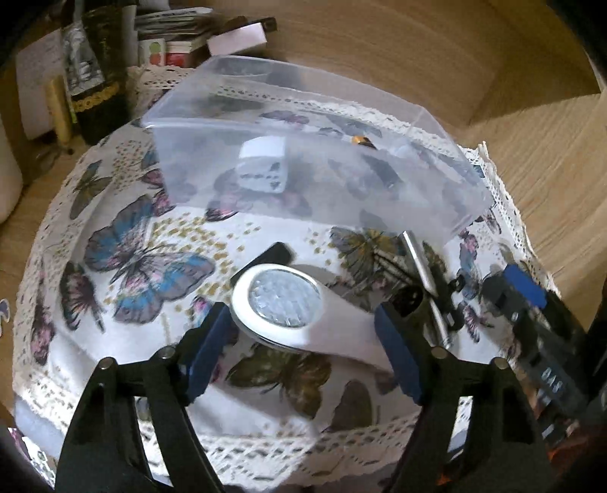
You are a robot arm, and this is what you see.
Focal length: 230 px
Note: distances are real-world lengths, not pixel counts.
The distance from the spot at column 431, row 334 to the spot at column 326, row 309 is 10 cm.
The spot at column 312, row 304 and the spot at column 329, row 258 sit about 6 cm from each other.
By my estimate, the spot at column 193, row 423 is 9 cm from the camera.
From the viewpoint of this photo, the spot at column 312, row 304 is 11 cm away.
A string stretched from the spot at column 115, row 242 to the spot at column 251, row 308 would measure 11 cm.
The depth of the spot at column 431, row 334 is 15 cm.
